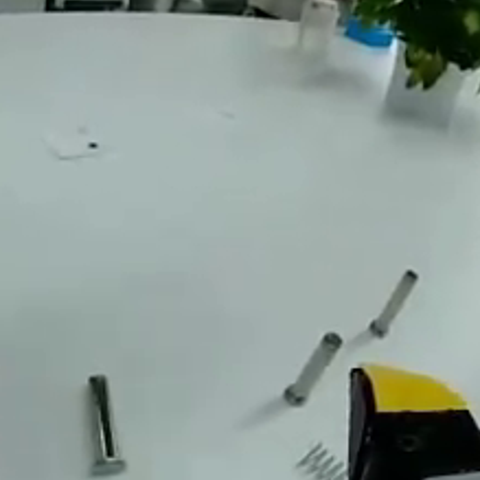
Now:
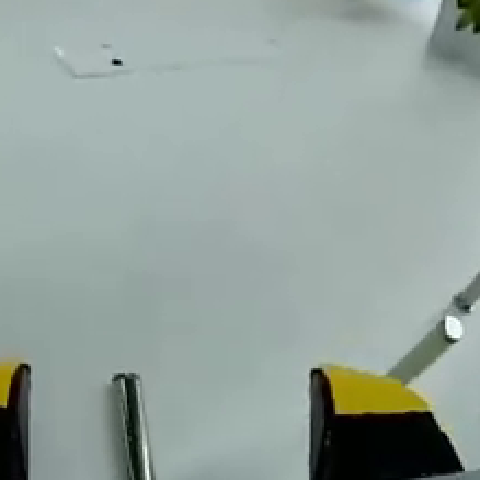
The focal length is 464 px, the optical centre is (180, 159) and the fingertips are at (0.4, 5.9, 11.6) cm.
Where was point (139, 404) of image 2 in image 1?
[109, 401]
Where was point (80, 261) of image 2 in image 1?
[65, 306]
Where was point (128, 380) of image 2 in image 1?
[100, 382]
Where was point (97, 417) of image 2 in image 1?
[76, 412]
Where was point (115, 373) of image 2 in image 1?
[89, 377]
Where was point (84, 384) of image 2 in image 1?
[65, 392]
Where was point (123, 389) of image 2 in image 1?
[97, 391]
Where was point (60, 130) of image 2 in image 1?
[50, 202]
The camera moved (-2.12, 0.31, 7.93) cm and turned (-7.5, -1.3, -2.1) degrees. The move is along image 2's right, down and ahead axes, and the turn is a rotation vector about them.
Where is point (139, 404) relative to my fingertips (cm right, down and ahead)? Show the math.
Same point in image 1: (109, 401)
Lens distortion: too large to triangulate
Depth ≈ 16.4 cm
Right of the camera ≈ -1.6 cm
Down from the camera ≈ 9.6 cm
From the fingertips = (right, down, depth) - fingertips = (-1.6, 9.6, 16.4) - (0.4, 5.9, 11.6) = (-2.0, 3.7, 4.8) cm
Between the fingers? no
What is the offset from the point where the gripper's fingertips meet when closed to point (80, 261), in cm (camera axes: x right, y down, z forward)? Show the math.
Same point in image 1: (65, 306)
Lens distortion: too large to triangulate
Depth ≈ 22.5 cm
Right of the camera ≈ -5.0 cm
Down from the camera ≈ 5.1 cm
From the fingertips = (right, down, depth) - fingertips = (-5.0, 5.1, 22.5) - (0.4, 5.9, 11.6) = (-5.4, -0.8, 10.9) cm
Between the fingers? no
